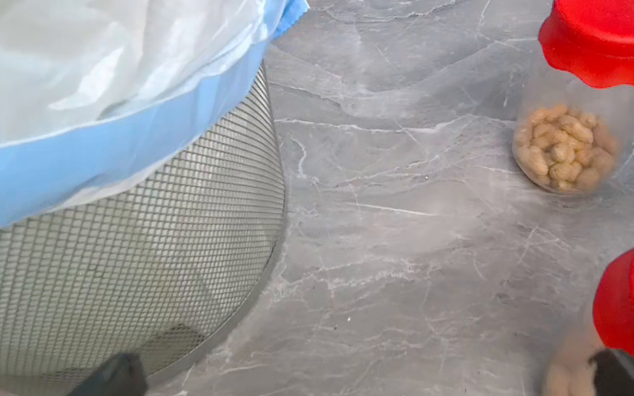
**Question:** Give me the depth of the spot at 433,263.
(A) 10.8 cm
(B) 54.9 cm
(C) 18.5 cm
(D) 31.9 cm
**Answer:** (D) 31.9 cm

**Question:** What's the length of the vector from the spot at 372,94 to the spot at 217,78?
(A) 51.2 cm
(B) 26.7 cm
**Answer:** (B) 26.7 cm

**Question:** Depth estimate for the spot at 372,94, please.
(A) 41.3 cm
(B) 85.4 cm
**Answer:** (A) 41.3 cm

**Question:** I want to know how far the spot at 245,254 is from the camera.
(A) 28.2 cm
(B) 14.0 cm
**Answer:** (A) 28.2 cm

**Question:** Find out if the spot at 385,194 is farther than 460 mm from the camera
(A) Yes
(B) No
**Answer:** (B) No

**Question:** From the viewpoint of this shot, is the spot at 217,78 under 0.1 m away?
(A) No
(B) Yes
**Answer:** (A) No

